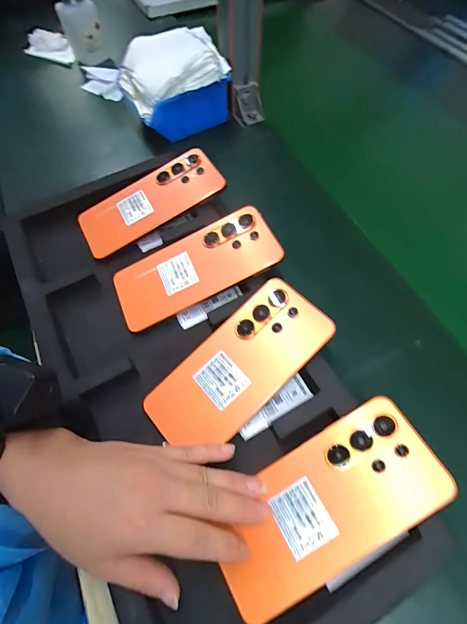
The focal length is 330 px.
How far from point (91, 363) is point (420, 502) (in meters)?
0.283

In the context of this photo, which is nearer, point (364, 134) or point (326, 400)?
point (326, 400)

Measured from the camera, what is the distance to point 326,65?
42.52 inches

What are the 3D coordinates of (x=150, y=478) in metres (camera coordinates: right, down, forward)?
(-0.055, 0.110, 0.220)

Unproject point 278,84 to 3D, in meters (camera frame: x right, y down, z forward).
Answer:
(0.146, -0.740, 1.083)

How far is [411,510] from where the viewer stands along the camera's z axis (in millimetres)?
226

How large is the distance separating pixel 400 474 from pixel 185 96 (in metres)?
0.483

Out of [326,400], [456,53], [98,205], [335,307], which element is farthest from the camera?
[456,53]

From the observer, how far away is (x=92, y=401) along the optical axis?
0.292 meters

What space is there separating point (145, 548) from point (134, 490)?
0.032 meters

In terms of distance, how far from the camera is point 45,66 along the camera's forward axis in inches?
26.03

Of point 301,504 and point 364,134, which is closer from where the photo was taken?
point 301,504

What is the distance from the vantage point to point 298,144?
130.6 centimetres

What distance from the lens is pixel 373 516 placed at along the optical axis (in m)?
0.230

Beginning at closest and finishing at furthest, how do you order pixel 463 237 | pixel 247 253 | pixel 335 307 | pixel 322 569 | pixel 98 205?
pixel 322 569, pixel 247 253, pixel 98 205, pixel 335 307, pixel 463 237

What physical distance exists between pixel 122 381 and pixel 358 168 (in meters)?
1.494

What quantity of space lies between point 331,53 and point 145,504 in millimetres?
1314

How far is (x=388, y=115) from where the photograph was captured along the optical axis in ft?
4.172

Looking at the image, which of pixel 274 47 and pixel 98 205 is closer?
pixel 98 205

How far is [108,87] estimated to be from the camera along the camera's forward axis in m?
0.580

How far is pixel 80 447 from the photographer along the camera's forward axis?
0.785ft

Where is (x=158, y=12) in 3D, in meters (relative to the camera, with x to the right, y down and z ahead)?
(-0.166, -0.664, 0.739)

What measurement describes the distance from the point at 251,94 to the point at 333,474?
515 mm
